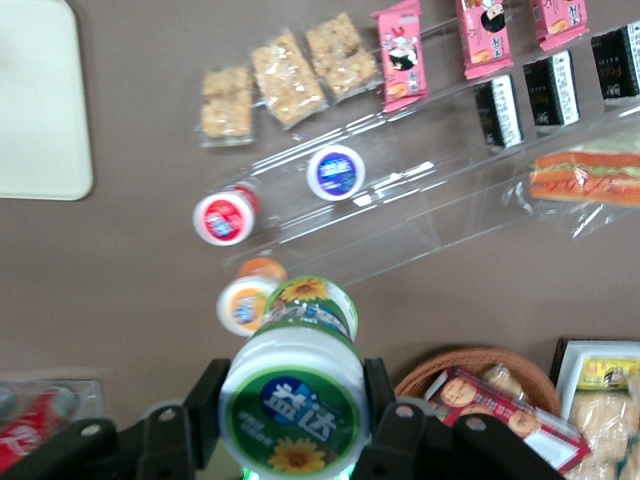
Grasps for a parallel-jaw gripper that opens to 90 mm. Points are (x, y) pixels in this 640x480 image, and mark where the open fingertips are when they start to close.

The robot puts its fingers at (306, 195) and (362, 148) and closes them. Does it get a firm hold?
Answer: Yes

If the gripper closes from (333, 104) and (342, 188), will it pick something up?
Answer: No

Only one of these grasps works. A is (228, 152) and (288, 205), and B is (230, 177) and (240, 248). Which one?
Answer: B

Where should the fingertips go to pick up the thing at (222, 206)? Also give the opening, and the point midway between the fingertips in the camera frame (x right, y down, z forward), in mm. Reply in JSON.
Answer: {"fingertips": [[205, 188], [253, 240]], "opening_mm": 77, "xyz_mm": [-104, -28, 426]}

